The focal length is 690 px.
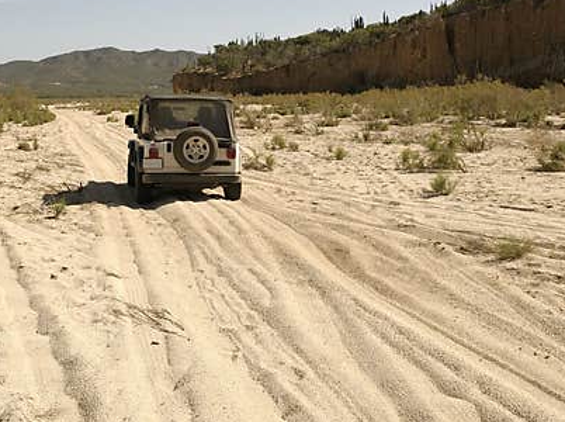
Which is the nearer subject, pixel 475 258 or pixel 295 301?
pixel 295 301

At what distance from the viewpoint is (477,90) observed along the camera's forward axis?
1141 inches

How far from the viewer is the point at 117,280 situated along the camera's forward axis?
678cm

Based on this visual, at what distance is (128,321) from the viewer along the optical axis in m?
5.69

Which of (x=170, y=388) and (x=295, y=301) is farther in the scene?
(x=295, y=301)

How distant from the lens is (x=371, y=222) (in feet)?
30.7

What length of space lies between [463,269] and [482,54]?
37.8 m

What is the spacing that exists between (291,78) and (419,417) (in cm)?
5385

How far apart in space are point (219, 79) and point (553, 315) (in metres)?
61.3

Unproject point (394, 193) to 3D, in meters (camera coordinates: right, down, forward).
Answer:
(1.79, -0.30, 11.55)

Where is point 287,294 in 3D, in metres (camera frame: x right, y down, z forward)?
(0.03, 0.79, 6.60)

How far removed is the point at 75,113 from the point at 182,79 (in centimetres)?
3116

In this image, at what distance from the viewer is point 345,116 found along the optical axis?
27690 mm

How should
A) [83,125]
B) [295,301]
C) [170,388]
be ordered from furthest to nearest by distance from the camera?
[83,125]
[295,301]
[170,388]

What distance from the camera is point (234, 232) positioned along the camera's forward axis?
8.93 m

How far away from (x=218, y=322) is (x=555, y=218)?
18.2ft

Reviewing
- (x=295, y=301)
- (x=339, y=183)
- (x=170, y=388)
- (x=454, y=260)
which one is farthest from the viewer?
(x=339, y=183)

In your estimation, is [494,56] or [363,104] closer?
[363,104]

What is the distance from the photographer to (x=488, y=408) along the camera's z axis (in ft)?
14.7

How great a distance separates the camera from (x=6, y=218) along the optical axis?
367 inches

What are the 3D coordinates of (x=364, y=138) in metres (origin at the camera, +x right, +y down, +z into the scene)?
(2.27, -2.06, 19.73)

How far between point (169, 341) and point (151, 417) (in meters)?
1.24

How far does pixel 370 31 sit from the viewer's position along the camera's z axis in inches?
2115
